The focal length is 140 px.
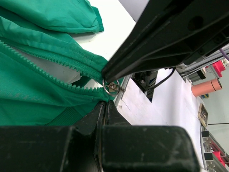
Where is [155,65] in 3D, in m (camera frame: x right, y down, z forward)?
(0.042, -0.022, 0.136)

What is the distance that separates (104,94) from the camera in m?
0.141

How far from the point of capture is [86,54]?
0.136 m

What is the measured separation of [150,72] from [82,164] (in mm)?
493

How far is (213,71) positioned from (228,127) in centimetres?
141.5

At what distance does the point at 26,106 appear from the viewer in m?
0.166

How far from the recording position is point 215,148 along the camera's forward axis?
70.9cm

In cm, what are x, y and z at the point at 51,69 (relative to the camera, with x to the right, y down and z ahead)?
(-7.7, -2.2, 17.8)

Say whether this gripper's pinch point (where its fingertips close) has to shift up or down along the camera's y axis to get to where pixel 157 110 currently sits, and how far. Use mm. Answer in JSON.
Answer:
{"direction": "down", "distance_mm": 61}

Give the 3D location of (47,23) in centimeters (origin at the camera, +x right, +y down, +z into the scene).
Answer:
(-11.4, -11.4, 24.8)

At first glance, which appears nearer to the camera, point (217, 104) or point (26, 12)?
point (26, 12)

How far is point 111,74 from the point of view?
0.402 ft

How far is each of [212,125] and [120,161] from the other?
118.02 inches

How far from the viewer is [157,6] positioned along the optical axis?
9.2cm

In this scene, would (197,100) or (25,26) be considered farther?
(197,100)

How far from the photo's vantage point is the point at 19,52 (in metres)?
0.167

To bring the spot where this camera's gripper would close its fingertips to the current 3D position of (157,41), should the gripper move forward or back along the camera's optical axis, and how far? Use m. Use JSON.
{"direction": "back", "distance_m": 0.053}

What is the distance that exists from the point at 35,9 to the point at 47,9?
0.025 m

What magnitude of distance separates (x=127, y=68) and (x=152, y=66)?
0.108ft

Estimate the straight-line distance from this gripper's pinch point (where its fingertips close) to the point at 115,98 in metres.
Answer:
0.205

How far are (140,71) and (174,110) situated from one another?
1.654ft

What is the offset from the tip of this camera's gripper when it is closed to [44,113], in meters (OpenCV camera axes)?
(-0.078, 0.015, 0.023)

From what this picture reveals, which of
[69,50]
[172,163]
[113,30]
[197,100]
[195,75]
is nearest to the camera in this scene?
[172,163]

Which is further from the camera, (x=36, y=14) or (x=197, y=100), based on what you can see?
(x=197, y=100)

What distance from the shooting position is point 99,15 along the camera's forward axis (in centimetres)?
39.7

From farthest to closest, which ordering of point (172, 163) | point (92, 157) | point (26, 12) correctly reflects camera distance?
1. point (26, 12)
2. point (92, 157)
3. point (172, 163)

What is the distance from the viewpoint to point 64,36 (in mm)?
283
